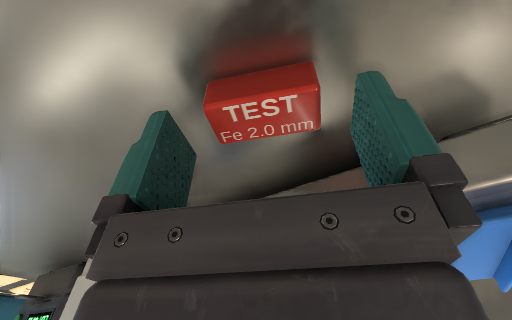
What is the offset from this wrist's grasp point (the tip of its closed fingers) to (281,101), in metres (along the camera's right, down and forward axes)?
(0.009, -0.007, -0.013)

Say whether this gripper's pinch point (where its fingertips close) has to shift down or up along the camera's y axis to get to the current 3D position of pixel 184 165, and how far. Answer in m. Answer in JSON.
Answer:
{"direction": "down", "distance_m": 0.024}

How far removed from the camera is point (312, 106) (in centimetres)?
11.9

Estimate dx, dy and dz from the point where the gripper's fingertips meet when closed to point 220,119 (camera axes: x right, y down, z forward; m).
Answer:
(-0.023, 0.000, -0.004)

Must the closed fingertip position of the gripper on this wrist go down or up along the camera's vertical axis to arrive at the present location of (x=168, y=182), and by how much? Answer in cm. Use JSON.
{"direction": "down", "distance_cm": 3.2}

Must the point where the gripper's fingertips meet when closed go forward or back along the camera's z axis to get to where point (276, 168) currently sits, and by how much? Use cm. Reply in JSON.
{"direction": "forward", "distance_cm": 7.2}

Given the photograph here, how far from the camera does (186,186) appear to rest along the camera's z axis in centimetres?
13.2

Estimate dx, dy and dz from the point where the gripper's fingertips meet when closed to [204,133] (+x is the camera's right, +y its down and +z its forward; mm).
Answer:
(-40, 2, 40)

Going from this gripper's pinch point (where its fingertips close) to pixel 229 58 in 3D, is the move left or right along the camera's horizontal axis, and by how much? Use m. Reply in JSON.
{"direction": "left", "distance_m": 0.018}

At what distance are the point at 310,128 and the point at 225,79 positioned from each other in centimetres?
5.4

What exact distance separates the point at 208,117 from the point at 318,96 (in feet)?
0.19

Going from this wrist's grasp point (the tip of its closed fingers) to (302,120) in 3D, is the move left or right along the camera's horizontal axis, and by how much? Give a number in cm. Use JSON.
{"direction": "right", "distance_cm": 2.1}

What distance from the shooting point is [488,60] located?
126 millimetres

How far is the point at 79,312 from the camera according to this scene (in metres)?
0.06

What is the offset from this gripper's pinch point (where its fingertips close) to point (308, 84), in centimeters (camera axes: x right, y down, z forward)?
(2.1, -1.4, -1.7)

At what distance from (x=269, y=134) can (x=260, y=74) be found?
3.2 cm

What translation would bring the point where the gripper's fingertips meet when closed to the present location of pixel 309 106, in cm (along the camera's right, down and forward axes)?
(2.3, -0.6, -1.1)

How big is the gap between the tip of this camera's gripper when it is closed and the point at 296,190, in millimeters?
85

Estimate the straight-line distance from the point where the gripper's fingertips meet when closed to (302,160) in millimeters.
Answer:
75

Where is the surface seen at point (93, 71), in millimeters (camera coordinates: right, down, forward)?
(-90, -49, 132)
